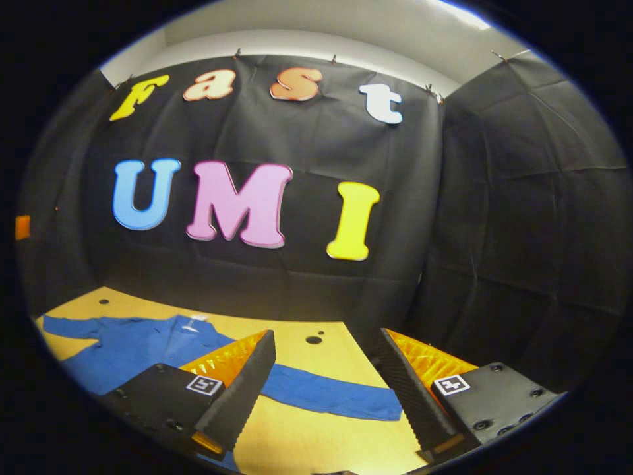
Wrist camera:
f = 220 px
[request] What is the distance between the camera and the point at [188, 262]? Round it. Write numbers in words.
[reply] Sixty-six centimetres
[request] So how far away from us is the point at [460, 318] in this picture? Round it. Write numbers in words.
[reply] Fifty-eight centimetres
[request] quick q: the point at [262, 239] under 30 centimetres from the cam?
[reply] No
[request] What is the distance between the camera and the point at [179, 141]? Round it. Write numbers in words.
[reply] Sixty centimetres
